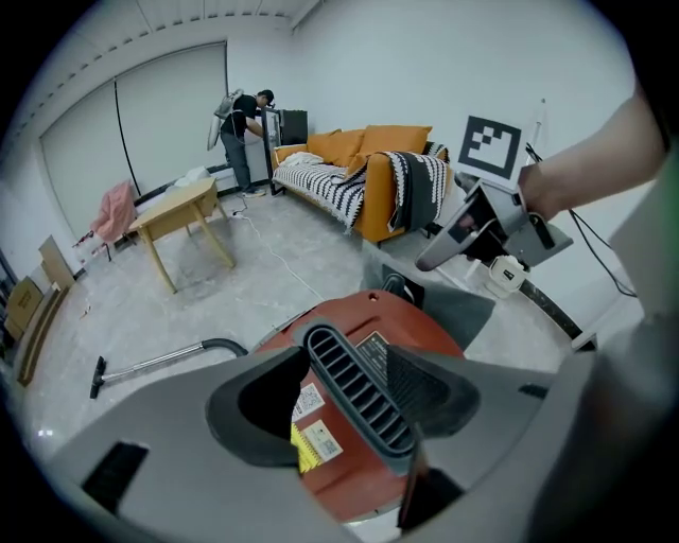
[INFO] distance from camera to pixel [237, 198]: 191.9 cm
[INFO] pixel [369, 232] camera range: 74.6 cm
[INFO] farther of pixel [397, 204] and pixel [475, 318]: pixel [397, 204]
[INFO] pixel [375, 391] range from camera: 8.1 cm
